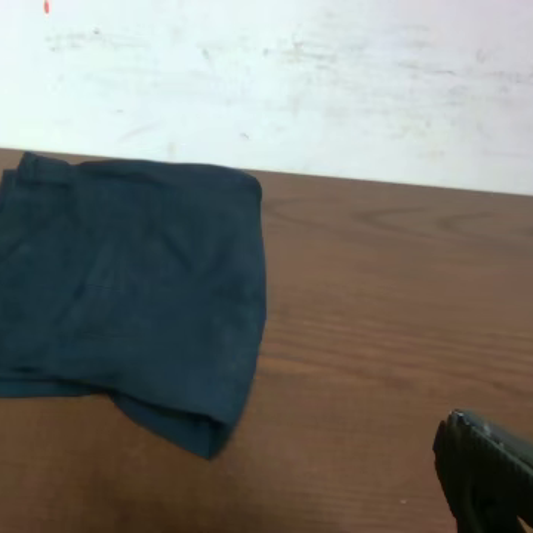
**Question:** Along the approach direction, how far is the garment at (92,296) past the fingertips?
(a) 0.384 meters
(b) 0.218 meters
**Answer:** b

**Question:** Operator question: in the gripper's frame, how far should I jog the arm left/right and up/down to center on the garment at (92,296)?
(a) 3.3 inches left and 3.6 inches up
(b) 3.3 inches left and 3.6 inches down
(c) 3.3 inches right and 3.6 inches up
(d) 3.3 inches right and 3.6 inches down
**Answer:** b

